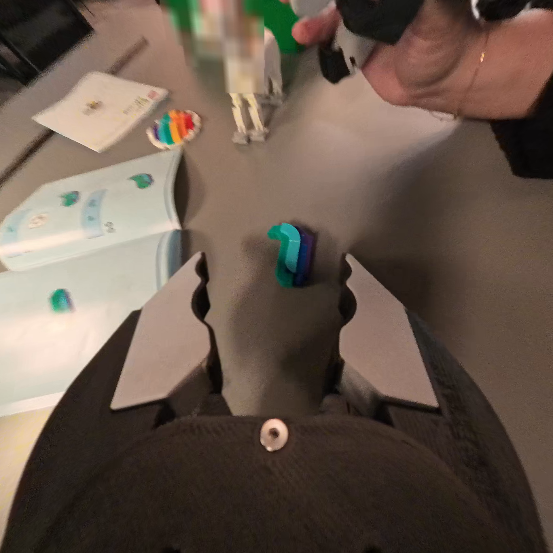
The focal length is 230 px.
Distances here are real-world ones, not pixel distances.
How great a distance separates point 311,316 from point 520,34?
222 millimetres

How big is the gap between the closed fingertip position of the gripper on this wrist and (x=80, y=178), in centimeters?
27.2

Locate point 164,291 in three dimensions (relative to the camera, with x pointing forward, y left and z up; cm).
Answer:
(9.8, 4.7, -0.6)

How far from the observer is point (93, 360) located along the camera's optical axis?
0.070m

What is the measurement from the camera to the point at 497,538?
0.038 m

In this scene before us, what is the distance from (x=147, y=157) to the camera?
26.4 centimetres

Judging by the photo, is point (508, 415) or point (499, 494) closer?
point (499, 494)

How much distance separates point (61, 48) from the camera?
138.2 centimetres

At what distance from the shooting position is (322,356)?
14.6 cm

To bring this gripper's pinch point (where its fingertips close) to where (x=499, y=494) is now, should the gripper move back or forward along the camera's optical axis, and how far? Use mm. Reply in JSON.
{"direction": "back", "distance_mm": 107}

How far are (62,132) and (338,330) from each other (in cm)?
43.4

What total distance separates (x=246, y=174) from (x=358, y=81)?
176mm

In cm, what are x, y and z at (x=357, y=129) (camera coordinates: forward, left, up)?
(23.0, -8.1, 14.6)

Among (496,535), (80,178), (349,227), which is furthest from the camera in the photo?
(80,178)

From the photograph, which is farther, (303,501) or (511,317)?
(511,317)

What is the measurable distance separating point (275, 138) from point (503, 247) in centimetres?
21.7

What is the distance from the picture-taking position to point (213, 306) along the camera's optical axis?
6.81 inches

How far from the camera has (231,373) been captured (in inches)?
5.91

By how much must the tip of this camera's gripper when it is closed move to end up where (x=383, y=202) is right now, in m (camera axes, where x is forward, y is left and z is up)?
(0.037, -0.087, 0.045)

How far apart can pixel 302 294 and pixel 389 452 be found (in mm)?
121

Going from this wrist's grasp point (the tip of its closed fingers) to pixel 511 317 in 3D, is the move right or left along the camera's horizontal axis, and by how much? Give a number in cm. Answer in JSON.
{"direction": "right", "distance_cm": 14.0}

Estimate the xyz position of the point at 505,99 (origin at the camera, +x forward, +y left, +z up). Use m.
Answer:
(0.171, -0.168, 0.130)

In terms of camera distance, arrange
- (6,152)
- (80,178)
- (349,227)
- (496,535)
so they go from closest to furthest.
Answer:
1. (496,535)
2. (349,227)
3. (80,178)
4. (6,152)

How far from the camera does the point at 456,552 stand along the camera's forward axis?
1.44 inches

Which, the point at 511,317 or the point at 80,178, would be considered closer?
the point at 511,317

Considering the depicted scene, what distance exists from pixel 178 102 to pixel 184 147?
9.8cm

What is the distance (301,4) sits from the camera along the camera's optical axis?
0.370ft
